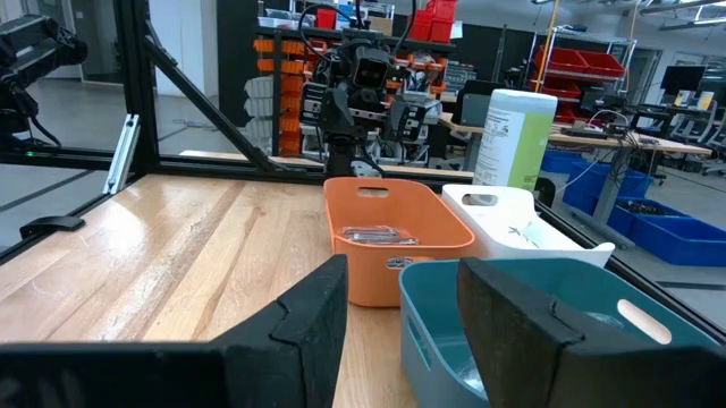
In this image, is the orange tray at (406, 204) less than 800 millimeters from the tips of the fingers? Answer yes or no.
Yes.
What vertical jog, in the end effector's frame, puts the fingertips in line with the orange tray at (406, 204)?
Down: 133 millimeters.
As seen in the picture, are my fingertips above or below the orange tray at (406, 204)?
Below.
